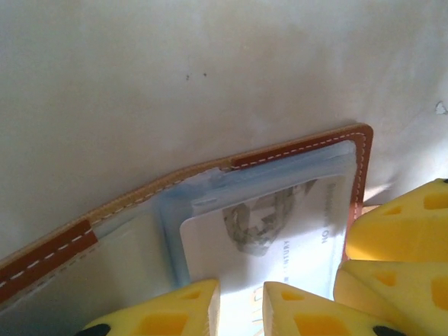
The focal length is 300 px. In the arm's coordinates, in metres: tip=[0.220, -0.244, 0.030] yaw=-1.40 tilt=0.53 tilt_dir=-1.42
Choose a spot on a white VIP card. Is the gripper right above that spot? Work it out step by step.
White VIP card: pixel (282, 235)
Going straight down, the gripper lands at: (236, 288)
Offset right in the image: about 0.017 m
Offset up in the image: about 0.015 m
Image right, in the arm's axes = (cos(yaw), sin(yaw)) = (cos(-1.40), sin(-1.40)) = (0.170, -0.985)
Image up, in the arm's axes = (-sin(yaw), cos(yaw)) = (0.985, 0.170)
Move = offset right * image right + offset up * image up = 0.017 * (0.170, -0.985) + 0.015 * (0.985, 0.170) = (0.018, -0.014) m
Goal = tip + move = (0.220, -0.244) + (0.018, -0.014) = (0.238, -0.258) m
Length of the move = sqrt(0.018^2 + (-0.014)^2) = 0.023 m
Lined up (within 0.02 m)? 0.023 >= 0.02, so no
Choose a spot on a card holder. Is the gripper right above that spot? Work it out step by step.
Card holder: pixel (105, 262)
Going straight down, the gripper lands at: (236, 288)
Offset right in the image: about -0.034 m
Offset up in the image: about 0.019 m
Image right, in the arm's axes = (cos(yaw), sin(yaw)) = (cos(-1.40), sin(-1.40)) = (0.170, -0.985)
Image up, in the arm's axes = (-sin(yaw), cos(yaw)) = (0.985, 0.170)
Move = offset right * image right + offset up * image up = -0.034 * (0.170, -0.985) + 0.019 * (0.985, 0.170) = (0.013, 0.037) m
Goal = tip + move = (0.220, -0.244) + (0.013, 0.037) = (0.233, -0.207) m
Length of the move = sqrt(0.013^2 + 0.037^2) = 0.039 m
Lined up (within 0.02 m)? 0.039 >= 0.02, so no
